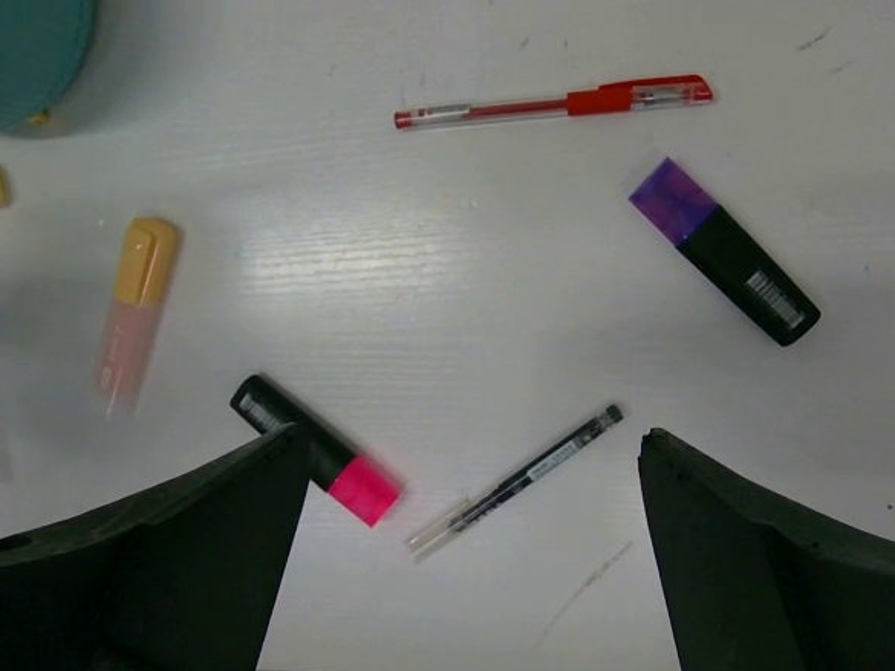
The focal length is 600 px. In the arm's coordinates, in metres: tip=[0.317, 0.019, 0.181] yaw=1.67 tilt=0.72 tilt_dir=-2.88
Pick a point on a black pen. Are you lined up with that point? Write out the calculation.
Black pen: at (459, 518)
Spot straight below the gripper: (532, 349)
Error right in the image ≈ -0.039 m
Error up in the image ≈ -0.096 m
Image right, in the arm's axes = (cos(yaw), sin(yaw)) = (cos(1.67), sin(1.67)) = (-0.099, 0.995)
Image up, in the arm's axes = (-sin(yaw), cos(yaw)) = (-0.995, -0.099)
Move = error right × image right + error up × image up = -0.039 × (-0.099, 0.995) + (-0.096) × (-0.995, -0.099) = (0.099, -0.029) m
Goal = tip + move = (0.317, 0.019) + (0.099, -0.029) = (0.416, -0.010) m
Length of the move = √(0.099² + (-0.029)²) = 0.103 m
Lined up (within 0.02 m)? 0.103 ≥ 0.02, so no
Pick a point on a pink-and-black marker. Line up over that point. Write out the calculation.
Pink-and-black marker: at (340, 470)
Spot straight below the gripper: (532, 349)
Error right in the image ≈ -0.101 m
Error up in the image ≈ -0.066 m
Image right, in the arm's axes = (cos(yaw), sin(yaw)) = (cos(1.67), sin(1.67)) = (-0.099, 0.995)
Image up, in the arm's axes = (-sin(yaw), cos(yaw)) = (-0.995, -0.099)
Move = error right × image right + error up × image up = -0.101 × (-0.099, 0.995) + (-0.066) × (-0.995, -0.099) = (0.076, -0.094) m
Goal = tip + move = (0.317, 0.019) + (0.076, -0.094) = (0.393, -0.075) m
Length of the move = √(0.076² + (-0.094)²) = 0.121 m
Already lined up (within 0.02 m)? 0.121 ≥ 0.02, so no
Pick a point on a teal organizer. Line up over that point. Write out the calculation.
Teal organizer: at (42, 37)
Spot straight below the gripper: (532, 349)
Error right in the image ≈ -0.219 m
Error up in the image ≈ 0.145 m
Image right, in the arm's axes = (cos(yaw), sin(yaw)) = (cos(1.67), sin(1.67)) = (-0.099, 0.995)
Image up, in the arm's axes = (-sin(yaw), cos(yaw)) = (-0.995, -0.099)
Move = error right × image right + error up × image up = -0.219 × (-0.099, 0.995) + 0.145 × (-0.995, -0.099) = (-0.123, -0.232) m
Goal = tip + move = (0.317, 0.019) + (-0.123, -0.232) = (0.194, -0.213) m
Length of the move = √((-0.123)² + (-0.232)²) = 0.263 m
Already lined up (within 0.02 m)? 0.263 ≥ 0.02, so no
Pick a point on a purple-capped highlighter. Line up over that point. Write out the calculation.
Purple-capped highlighter: at (693, 222)
Spot straight below the gripper: (532, 349)
Error right in the image ≈ 0.075 m
Error up in the image ≈ 0.062 m
Image right, in the arm's axes = (cos(yaw), sin(yaw)) = (cos(1.67), sin(1.67)) = (-0.099, 0.995)
Image up, in the arm's axes = (-sin(yaw), cos(yaw)) = (-0.995, -0.099)
Move = error right × image right + error up × image up = 0.075 × (-0.099, 0.995) + 0.062 × (-0.995, -0.099) = (-0.069, 0.068) m
Goal = tip + move = (0.317, 0.019) + (-0.069, 0.068) = (0.248, 0.087) m
Length of the move = √((-0.069)² + 0.068²) = 0.097 m
Already lined up (within 0.02 m)? 0.097 ≥ 0.02, so no
